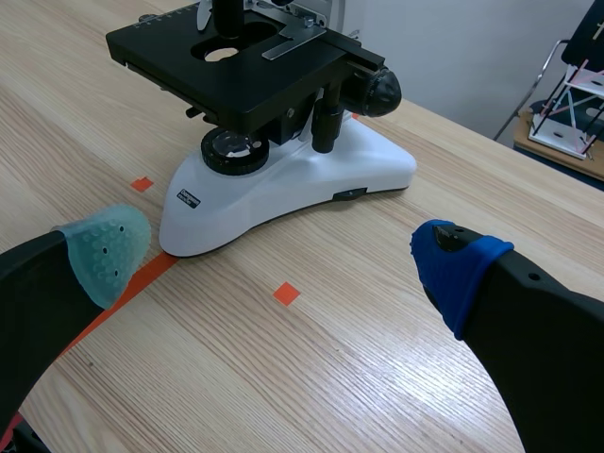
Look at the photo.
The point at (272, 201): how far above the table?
4.1 cm.
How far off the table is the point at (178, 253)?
1.8 cm.
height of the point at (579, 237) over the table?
0.0 cm.
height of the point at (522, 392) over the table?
24.3 cm.
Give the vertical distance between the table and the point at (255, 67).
18.7 cm.
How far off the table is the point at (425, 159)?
0.0 cm.
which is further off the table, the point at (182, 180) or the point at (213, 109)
The point at (213, 109).
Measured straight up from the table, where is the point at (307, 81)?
18.2 cm.
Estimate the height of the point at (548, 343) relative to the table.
25.7 cm.
